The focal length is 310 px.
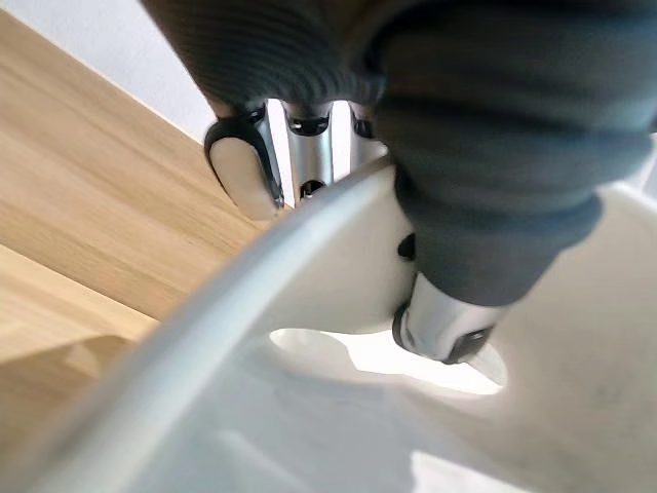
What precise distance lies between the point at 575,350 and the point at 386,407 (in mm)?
68

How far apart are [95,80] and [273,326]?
84 mm

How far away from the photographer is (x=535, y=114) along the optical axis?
45mm

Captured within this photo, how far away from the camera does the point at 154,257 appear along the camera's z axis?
4.25 inches

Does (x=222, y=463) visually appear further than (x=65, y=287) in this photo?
No

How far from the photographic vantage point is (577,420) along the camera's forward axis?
8.1cm

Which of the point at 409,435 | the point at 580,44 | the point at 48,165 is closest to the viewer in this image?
the point at 580,44

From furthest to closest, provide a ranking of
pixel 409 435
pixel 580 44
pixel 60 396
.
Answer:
pixel 409 435 > pixel 60 396 > pixel 580 44

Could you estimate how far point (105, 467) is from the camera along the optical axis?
0.043 meters

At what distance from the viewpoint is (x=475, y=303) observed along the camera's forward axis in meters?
0.070

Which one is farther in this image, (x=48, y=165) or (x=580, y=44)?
(x=48, y=165)

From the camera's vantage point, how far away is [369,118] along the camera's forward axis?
0.258 ft

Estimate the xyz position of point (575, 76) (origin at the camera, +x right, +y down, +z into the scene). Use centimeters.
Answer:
(3.1, -2.4, 4.1)

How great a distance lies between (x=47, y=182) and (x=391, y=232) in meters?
0.101

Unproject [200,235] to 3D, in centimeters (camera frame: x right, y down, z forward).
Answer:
(-5.0, -0.7, 11.1)

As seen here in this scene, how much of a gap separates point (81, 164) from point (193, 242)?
38 millimetres

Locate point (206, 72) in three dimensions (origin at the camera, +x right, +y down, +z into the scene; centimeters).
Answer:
(-2.8, -3.9, 6.5)

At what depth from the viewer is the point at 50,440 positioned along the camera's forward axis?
0.042 m

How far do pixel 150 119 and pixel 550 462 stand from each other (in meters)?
0.149

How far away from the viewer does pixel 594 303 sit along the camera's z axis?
0.090m

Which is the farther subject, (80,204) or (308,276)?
(80,204)

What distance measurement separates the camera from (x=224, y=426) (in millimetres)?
77

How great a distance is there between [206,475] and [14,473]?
0.037 m
